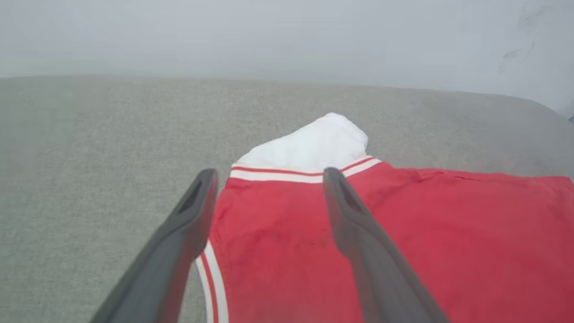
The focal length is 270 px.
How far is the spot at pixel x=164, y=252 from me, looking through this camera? 7 centimeters
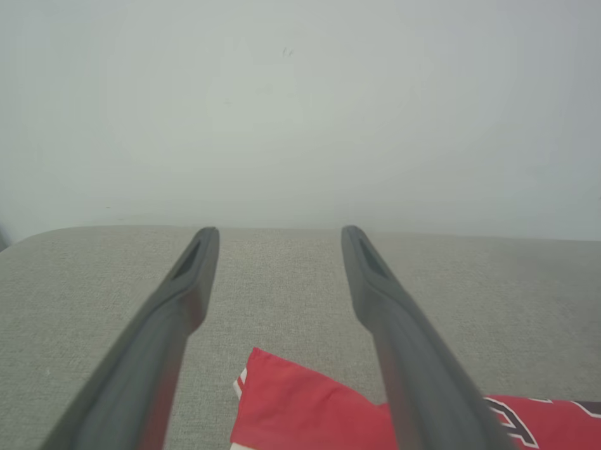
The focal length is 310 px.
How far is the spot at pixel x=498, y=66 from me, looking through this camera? 56 centimeters
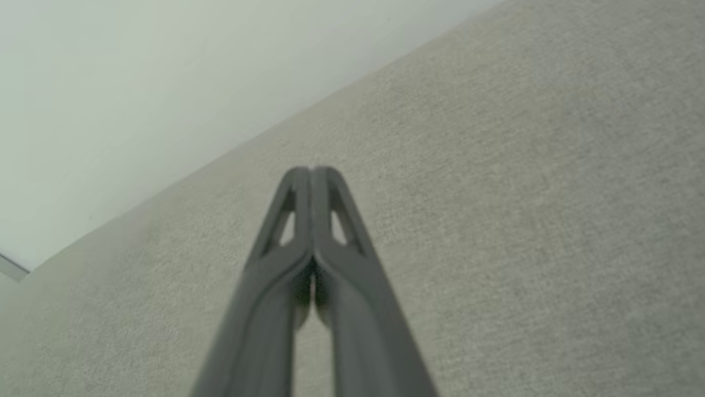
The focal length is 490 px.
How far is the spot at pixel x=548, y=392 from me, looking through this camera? 20 centimeters
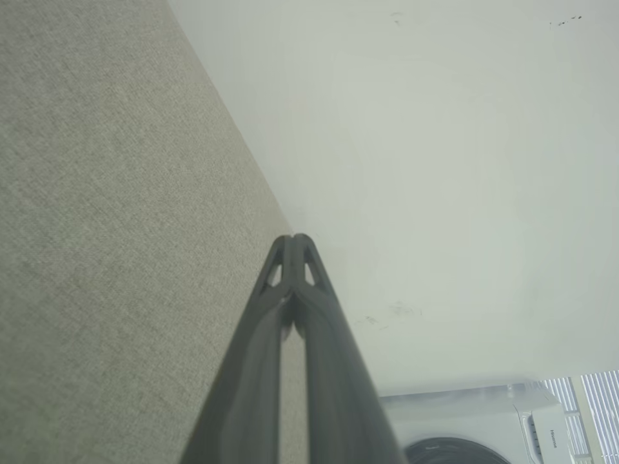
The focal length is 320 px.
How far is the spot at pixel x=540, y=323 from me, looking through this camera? 86 centimeters
